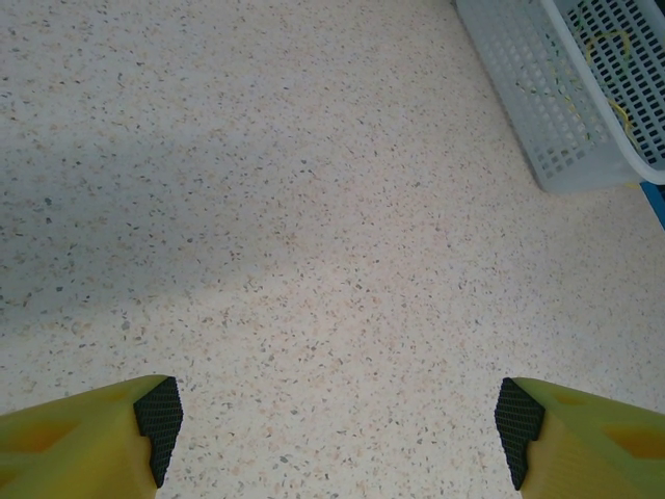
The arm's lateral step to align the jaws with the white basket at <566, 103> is 21.6 cm right.
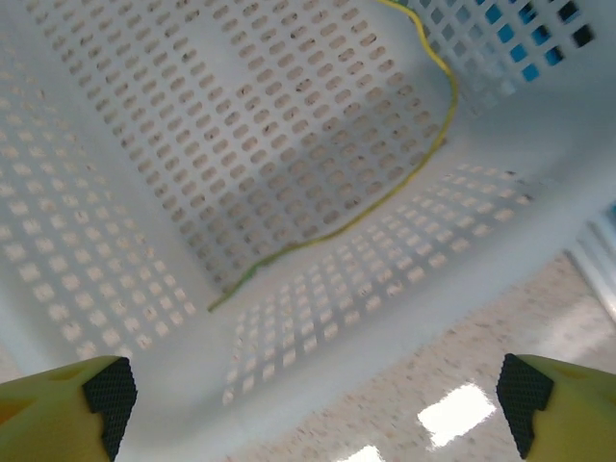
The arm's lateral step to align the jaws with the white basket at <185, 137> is 8.0 cm left.
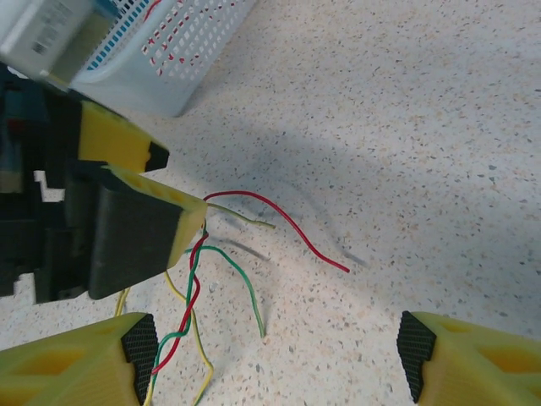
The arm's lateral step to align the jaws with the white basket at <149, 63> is 12.0 cm left.
